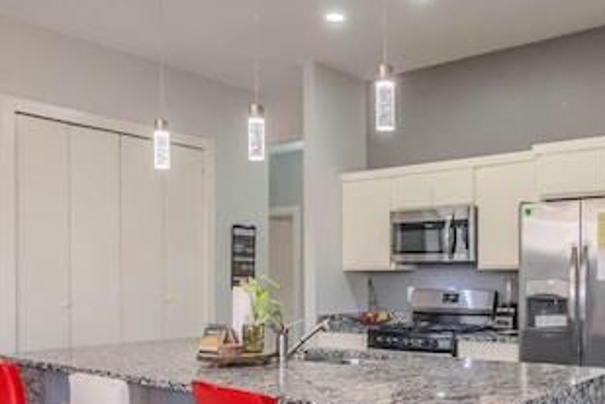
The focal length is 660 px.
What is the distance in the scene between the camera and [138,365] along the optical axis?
2853 mm

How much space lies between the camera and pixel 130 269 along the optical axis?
519 centimetres

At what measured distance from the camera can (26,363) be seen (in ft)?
10.8

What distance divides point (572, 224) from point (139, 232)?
10.5 ft

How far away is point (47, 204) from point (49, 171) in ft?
0.73

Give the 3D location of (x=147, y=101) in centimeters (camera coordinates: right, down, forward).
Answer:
(-114, -74, 545)

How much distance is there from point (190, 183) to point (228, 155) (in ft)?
1.57

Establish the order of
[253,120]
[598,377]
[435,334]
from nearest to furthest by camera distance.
[598,377] → [253,120] → [435,334]

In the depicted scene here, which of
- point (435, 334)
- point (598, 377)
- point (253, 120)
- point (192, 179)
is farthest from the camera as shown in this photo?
point (192, 179)

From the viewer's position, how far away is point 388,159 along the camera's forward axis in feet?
18.4

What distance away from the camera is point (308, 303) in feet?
16.9

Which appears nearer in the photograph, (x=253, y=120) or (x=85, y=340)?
(x=253, y=120)

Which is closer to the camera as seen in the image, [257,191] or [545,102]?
[545,102]

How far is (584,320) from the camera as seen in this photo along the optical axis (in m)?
3.52

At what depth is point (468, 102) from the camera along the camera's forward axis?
16.9ft

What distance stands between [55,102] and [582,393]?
4001 mm

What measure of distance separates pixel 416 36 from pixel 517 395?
329 centimetres

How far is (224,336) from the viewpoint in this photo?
2821 mm

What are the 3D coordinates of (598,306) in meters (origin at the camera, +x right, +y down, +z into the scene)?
(1.65, 0.58, 3.47)

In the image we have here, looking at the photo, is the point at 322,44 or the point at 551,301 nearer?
the point at 551,301

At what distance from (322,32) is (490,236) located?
1811 millimetres

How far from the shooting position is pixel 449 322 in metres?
4.81

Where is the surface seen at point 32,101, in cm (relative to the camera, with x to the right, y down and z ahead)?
(-172, -63, 476)
